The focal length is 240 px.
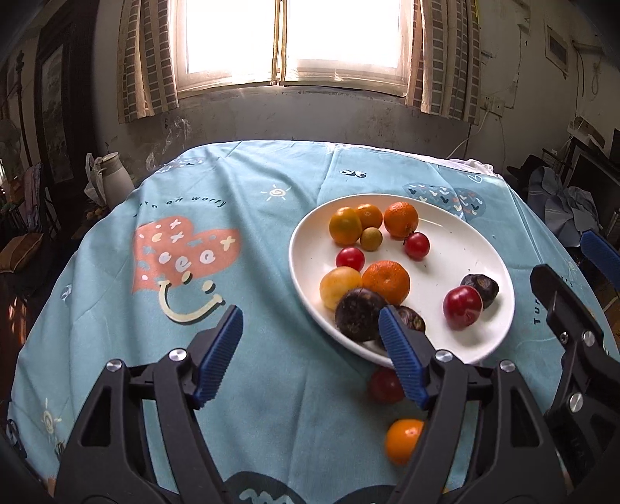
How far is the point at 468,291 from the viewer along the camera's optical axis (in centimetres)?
17.7

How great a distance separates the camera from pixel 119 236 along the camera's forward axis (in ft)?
0.83

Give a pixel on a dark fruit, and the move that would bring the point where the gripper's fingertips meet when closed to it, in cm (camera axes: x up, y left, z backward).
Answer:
(359, 314), offset (-1.3, -3.4, -3.0)

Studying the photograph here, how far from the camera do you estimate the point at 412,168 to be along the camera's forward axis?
472mm

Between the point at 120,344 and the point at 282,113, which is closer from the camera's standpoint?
the point at 120,344

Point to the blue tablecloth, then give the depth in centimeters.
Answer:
(258, 394), 15.2 centimeters

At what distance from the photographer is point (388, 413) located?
14.1 cm

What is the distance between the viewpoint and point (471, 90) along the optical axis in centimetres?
62.6

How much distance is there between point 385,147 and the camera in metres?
0.99

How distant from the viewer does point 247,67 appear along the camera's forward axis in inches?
30.11

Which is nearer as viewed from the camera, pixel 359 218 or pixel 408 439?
pixel 408 439

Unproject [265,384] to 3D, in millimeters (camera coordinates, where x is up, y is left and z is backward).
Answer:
(-106, 34, -158)

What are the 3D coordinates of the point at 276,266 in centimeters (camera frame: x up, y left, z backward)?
(-2.0, 3.4, -23.3)

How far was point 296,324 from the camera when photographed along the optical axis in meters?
0.19

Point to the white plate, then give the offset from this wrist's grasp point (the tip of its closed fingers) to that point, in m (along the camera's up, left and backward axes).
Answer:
[465, 248], offset (0.031, -0.208, -0.140)

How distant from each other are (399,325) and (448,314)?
0.408 ft

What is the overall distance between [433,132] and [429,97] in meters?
0.30

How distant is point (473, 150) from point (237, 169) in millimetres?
1107

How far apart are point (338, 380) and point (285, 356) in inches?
1.85

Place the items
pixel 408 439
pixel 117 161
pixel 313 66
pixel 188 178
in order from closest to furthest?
pixel 408 439 → pixel 188 178 → pixel 117 161 → pixel 313 66
